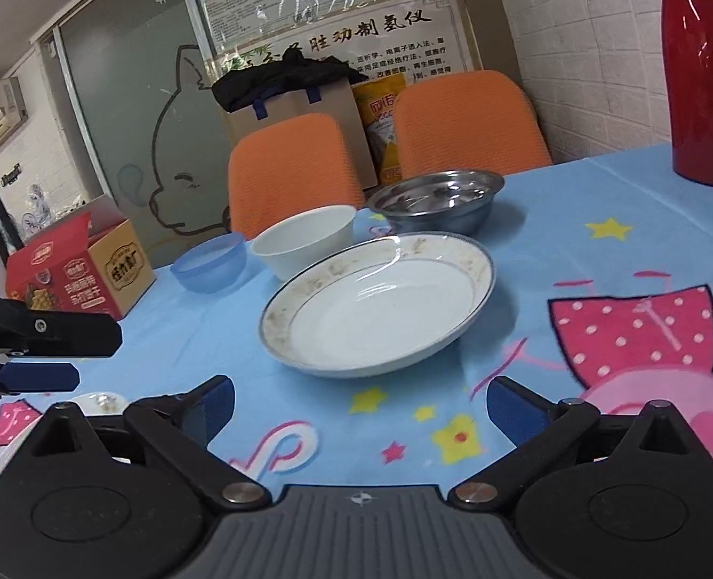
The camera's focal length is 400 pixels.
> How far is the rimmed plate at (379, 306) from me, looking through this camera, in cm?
Close to 30.4 cm.
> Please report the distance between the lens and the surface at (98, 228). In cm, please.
It's about 49.6 cm away.
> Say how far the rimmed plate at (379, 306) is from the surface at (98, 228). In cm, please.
My estimate is 45.5 cm.
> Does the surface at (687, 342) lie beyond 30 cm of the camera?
no
